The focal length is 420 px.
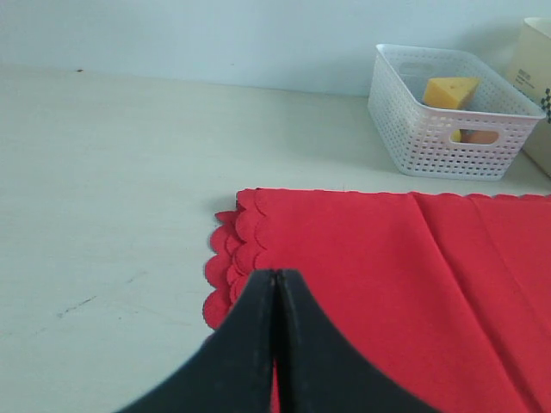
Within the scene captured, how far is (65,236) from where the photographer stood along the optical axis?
365mm

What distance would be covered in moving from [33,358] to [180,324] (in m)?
0.093

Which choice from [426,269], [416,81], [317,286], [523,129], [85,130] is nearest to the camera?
[317,286]

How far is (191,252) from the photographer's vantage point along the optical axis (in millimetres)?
364

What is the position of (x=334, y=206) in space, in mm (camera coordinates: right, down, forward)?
(60, 18, 421)

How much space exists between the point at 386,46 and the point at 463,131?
200 mm

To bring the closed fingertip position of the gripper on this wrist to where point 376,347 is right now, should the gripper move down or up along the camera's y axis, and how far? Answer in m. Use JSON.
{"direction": "down", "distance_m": 0.081}

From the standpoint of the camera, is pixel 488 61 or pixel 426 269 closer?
pixel 426 269

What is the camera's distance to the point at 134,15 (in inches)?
23.56

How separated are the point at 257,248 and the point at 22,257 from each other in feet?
0.616

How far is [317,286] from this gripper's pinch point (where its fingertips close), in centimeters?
22.6

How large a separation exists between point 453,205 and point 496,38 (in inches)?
13.13

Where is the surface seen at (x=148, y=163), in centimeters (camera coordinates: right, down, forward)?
(-13.7, -2.6, 46.6)

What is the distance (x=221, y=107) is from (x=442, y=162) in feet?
0.982

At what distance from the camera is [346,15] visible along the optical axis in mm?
604

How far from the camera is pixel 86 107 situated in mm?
552

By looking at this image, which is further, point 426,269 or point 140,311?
point 426,269

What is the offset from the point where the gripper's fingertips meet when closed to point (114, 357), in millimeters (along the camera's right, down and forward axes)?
(-107, 80, 161)

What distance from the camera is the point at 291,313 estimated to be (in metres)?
0.090

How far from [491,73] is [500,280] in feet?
1.027

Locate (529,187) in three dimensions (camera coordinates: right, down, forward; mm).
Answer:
(303, 0, 509)

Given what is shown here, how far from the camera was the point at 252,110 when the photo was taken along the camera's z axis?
1.961ft

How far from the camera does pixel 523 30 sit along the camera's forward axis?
1.859 ft

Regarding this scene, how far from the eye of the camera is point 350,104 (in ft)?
2.127

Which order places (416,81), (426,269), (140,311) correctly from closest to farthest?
(140,311)
(426,269)
(416,81)

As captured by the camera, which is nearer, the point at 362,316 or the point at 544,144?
the point at 362,316

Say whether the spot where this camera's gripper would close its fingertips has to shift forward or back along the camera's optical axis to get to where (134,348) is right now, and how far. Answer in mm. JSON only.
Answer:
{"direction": "forward", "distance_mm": 168}
